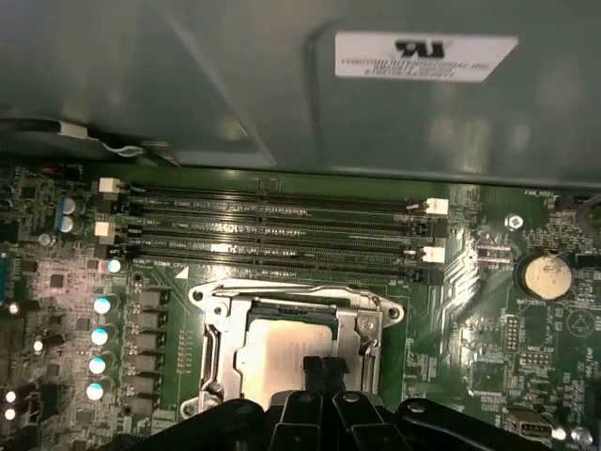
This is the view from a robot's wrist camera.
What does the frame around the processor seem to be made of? It seems to be made of metal.
Does a 4 cm opening suffice to grasp the coin battery at (547, 274) across its width? Write 1 for yes and 0 for no. 1
Camera-to-coin battery at (547, 274) range? roughly 16.6 cm
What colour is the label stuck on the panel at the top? The label is white with dark printing.
For this image, determine the depth of the cpu at (274, 347). roughly 17.3 cm
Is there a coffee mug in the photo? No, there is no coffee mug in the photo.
